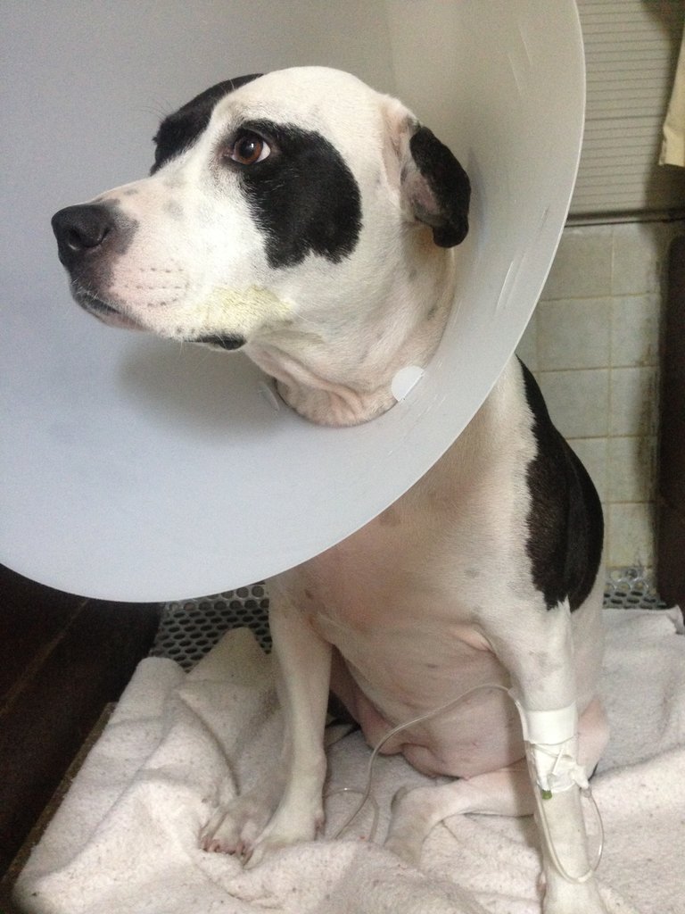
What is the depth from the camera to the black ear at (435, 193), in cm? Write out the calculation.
Edges: (437, 137), (437, 246)
Real size parallel to the image plane ≈ 7.2 cm
Apparent size = 246 - 137 = 109 px
Focal length ≈ 870 px
Depth = focal length · real size / apparent size = 870 · 7.2 / 109 = 57.5 cm
